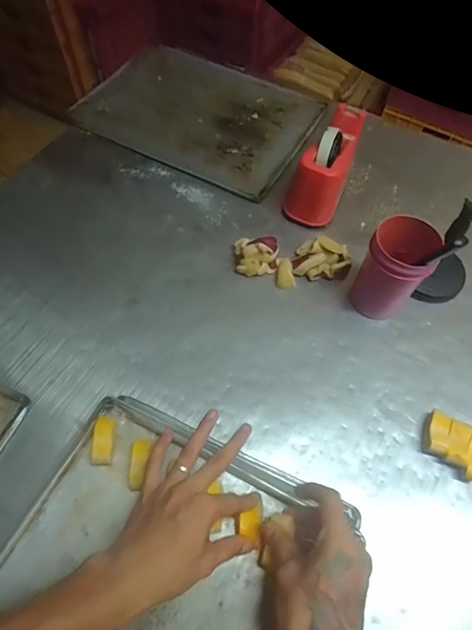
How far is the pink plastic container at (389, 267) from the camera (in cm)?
60.4
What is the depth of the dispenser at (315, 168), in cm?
72.0
